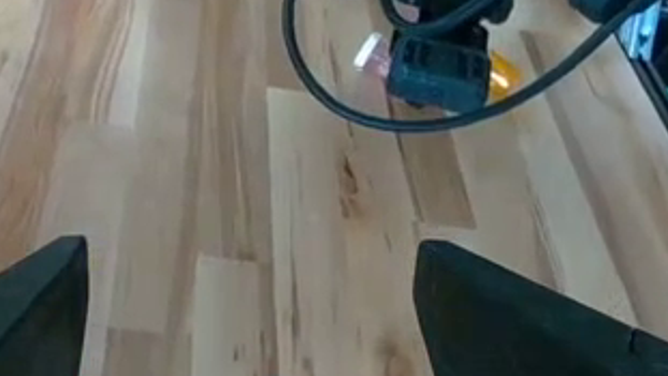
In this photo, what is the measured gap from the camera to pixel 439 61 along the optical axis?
41.5cm

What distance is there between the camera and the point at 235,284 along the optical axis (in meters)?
0.38

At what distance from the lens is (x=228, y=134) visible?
0.44m

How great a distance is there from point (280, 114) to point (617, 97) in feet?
0.92

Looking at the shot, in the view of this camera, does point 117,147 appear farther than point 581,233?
No

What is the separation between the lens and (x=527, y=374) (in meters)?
0.09

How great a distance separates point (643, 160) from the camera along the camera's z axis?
548 mm

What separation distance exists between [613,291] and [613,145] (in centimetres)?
13.3

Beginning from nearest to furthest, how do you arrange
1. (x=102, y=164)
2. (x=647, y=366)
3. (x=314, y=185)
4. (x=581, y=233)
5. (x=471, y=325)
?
(x=647, y=366) → (x=471, y=325) → (x=102, y=164) → (x=314, y=185) → (x=581, y=233)

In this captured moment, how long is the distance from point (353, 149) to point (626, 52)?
0.30 metres

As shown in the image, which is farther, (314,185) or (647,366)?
(314,185)

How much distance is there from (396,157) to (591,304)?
143 mm

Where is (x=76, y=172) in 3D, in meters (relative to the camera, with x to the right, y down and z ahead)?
(-0.150, -0.008, 0.387)

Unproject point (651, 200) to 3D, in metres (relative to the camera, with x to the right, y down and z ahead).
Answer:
(0.213, 0.008, 0.524)

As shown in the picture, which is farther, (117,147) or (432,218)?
(432,218)

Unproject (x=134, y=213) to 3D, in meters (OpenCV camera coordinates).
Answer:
(-0.113, 0.015, 0.384)

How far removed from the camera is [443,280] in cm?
10.4

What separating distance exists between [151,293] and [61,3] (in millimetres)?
240

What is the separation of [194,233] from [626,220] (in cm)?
29.1

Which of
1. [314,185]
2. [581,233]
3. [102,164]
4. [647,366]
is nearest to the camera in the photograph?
[647,366]

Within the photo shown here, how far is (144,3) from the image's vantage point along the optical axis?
19.48 inches

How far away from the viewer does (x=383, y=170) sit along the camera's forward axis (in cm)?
46.3

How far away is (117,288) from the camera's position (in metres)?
0.35
